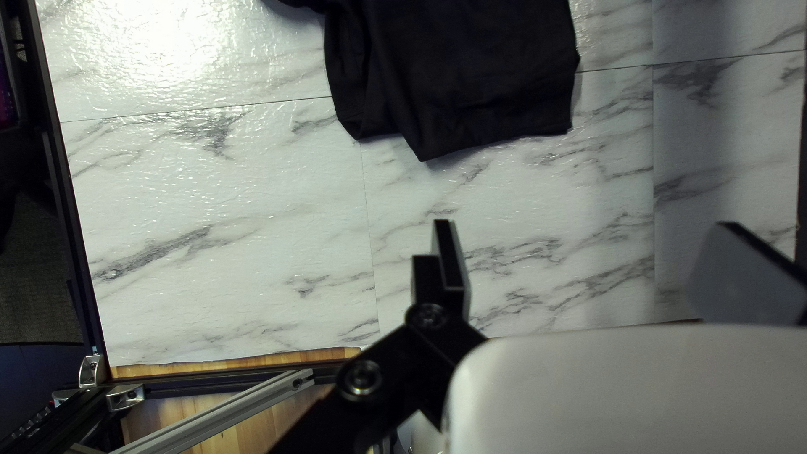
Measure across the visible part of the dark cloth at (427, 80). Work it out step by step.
True size ≈ 24.7 cm
Edges: (328, 80), (573, 80)
Apparent size = 573 - 328 = 245 px
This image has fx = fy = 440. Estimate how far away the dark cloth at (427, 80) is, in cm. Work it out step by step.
Depth = focal length × true size / apparent size = 440 × 24.7 / 245 = 44.4 cm
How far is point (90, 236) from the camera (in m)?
0.474
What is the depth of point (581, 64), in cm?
45.2
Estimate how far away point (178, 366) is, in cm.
49.8
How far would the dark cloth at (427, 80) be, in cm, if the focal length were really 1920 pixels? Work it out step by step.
Depth = focal length × true size / apparent size = 1920 × 24.7 / 245 = 193.6 cm
